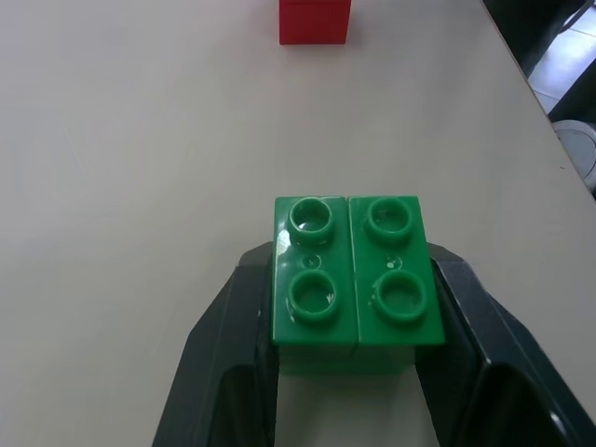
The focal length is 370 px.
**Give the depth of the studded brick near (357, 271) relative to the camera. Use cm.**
7.3 cm.

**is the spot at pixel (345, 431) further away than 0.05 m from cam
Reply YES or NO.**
YES.

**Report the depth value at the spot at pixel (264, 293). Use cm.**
7.2 cm.

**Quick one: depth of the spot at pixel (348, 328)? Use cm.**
6.8 cm.

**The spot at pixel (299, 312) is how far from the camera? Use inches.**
2.6 in.

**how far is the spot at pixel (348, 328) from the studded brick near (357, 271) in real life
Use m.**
0.012 m.

